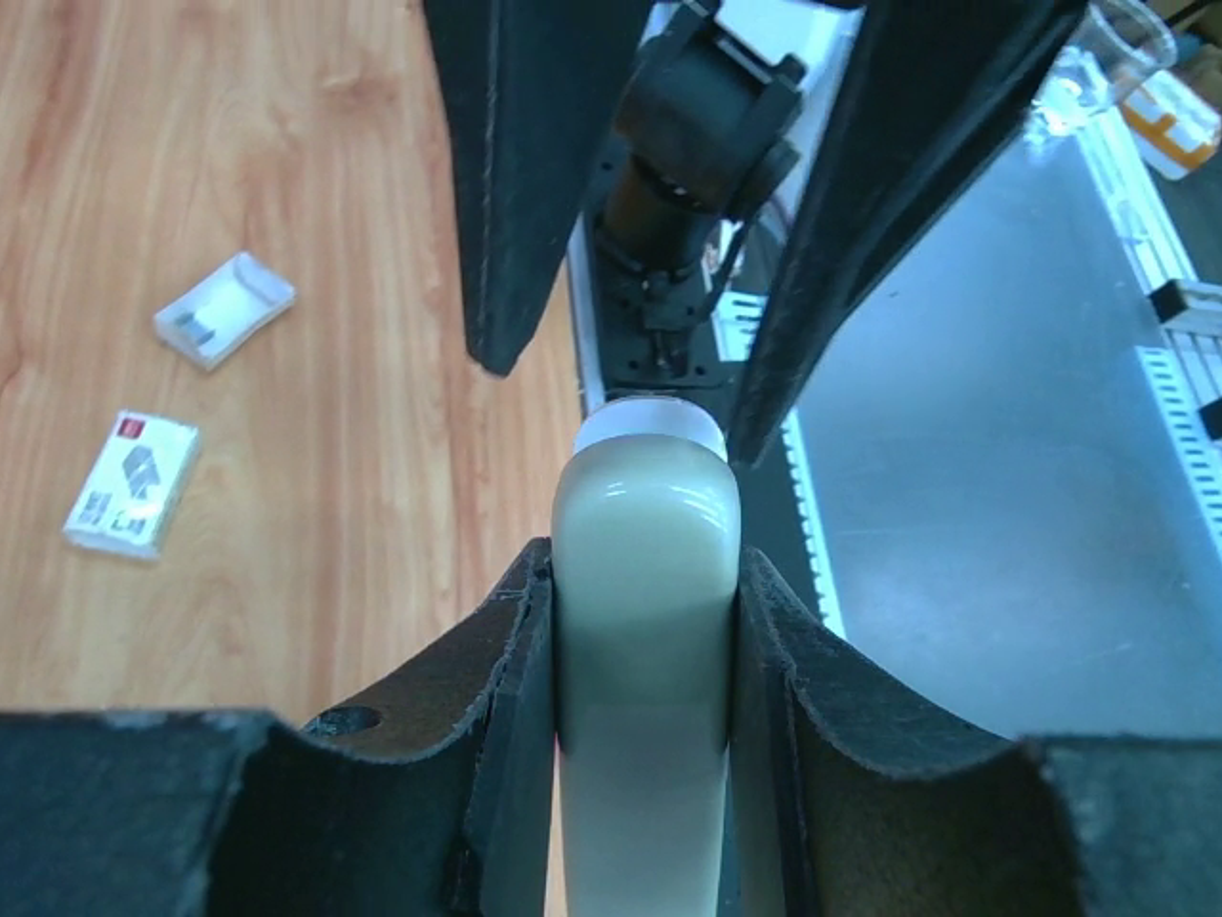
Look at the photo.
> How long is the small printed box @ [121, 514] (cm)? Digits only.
5.6
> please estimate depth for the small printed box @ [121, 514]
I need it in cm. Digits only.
31.7
